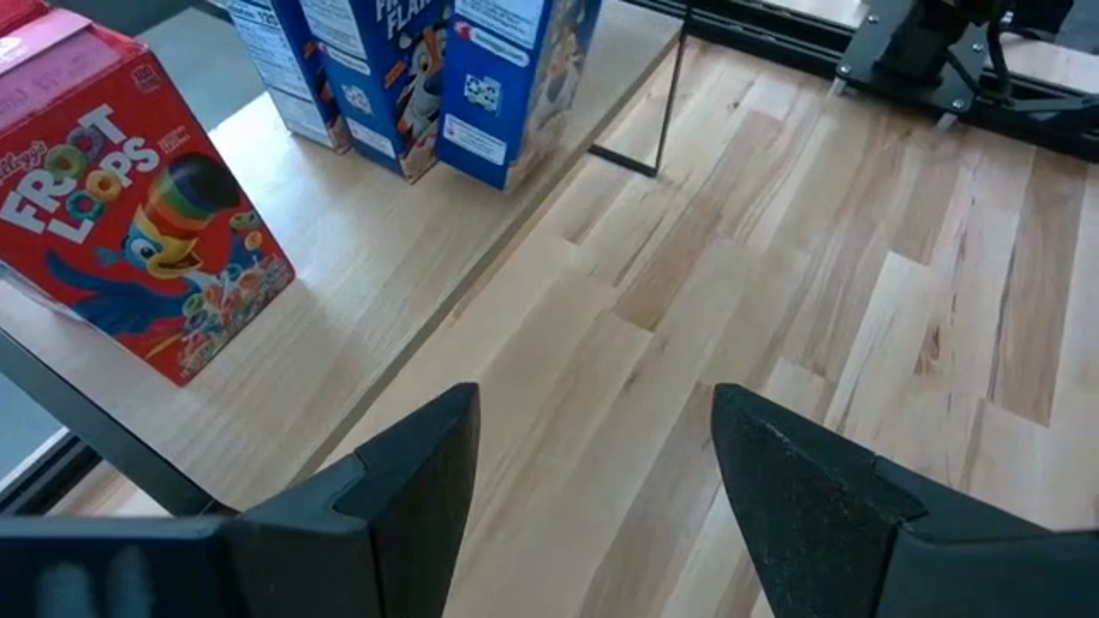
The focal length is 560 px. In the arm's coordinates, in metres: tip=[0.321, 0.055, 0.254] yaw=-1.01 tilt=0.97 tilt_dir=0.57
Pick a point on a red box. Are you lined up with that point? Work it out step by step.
Red box: at (139, 246)
Going straight down, the gripper lands at: (578, 608)
Offset right in the picture ≈ -0.158 m
Offset up in the picture ≈ 0.085 m
Picture right, in the arm's axes = (cos(yaw), sin(yaw)) = (cos(-1.01), sin(-1.01)) = (0.532, -0.847)
Picture up, in the arm's axes = (-sin(yaw), cos(yaw)) = (0.847, 0.532)
Move = offset right · picture right + offset up · picture up = -0.158 · (0.532, -0.847) + 0.085 · (0.847, 0.532) = (-0.012, 0.179) m
New position = tip + move = (0.321, 0.055) + (-0.012, 0.179) = (0.309, 0.234) m
Distance to move = √((-0.012)² + 0.179²) = 0.179 m
Lined up (within 0.02 m)? 0.179 ≥ 0.02, so no
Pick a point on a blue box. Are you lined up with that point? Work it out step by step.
Blue box: at (383, 35)
Going straight down, the gripper lands at: (578, 608)
Offset right in the picture ≈ -0.084 m
Offset up in the picture ≈ 0.190 m
Picture right, in the arm's axes = (cos(yaw), sin(yaw)) = (cos(-1.01), sin(-1.01)) = (0.532, -0.847)
Picture up, in the arm's axes = (-sin(yaw), cos(yaw)) = (0.847, 0.532)
Move = offset right · picture right + offset up · picture up = -0.084 · (0.532, -0.847) + 0.190 · (0.847, 0.532) = (0.116, 0.172) m
New position = tip + move = (0.321, 0.055) + (0.116, 0.172) = (0.437, 0.227) m
Distance to move = √(0.116² + 0.172²) = 0.207 m
Lined up (within 0.02 m)? 0.207 ≥ 0.02, so no
